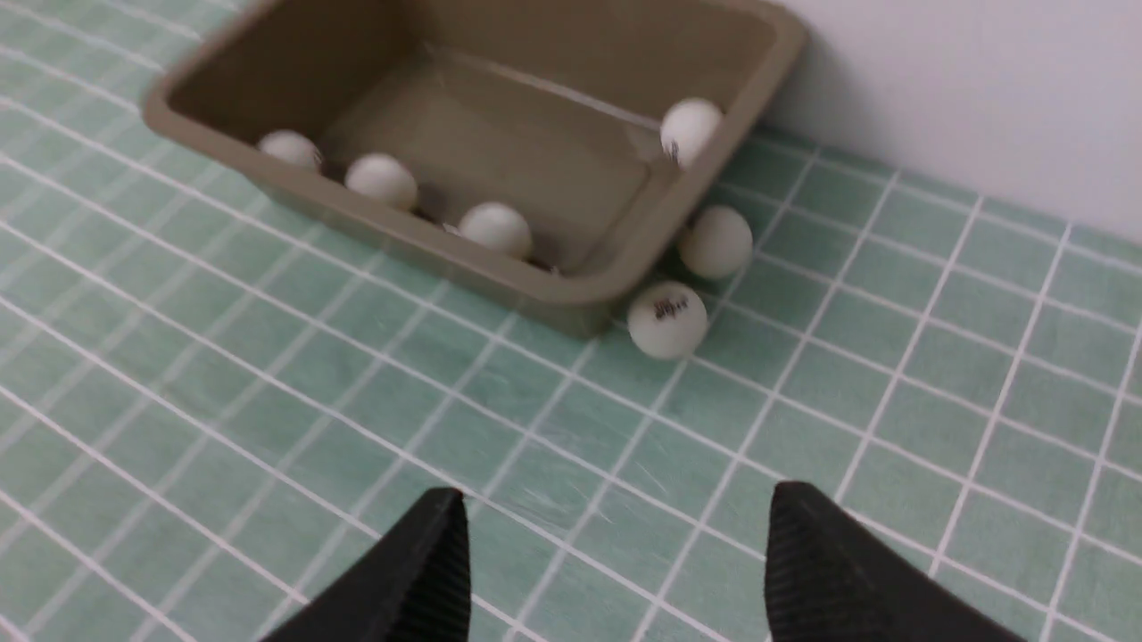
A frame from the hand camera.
Prompt: 0.01 meters: is the white table tennis ball at <667, 308> wider than that?
Response: yes

Prompt: So how far away from us is the white table tennis ball at <667, 308> in this picture?
Response: 0.298 meters

